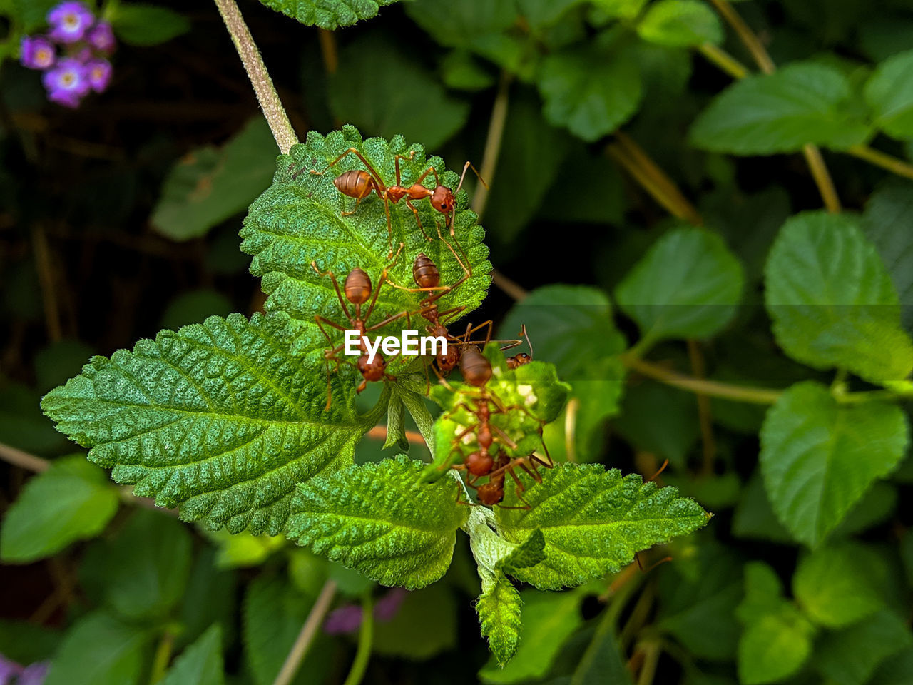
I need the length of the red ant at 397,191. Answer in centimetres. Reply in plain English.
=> From one end to the other, the red ant at 397,191 is roughly 1.1 centimetres.
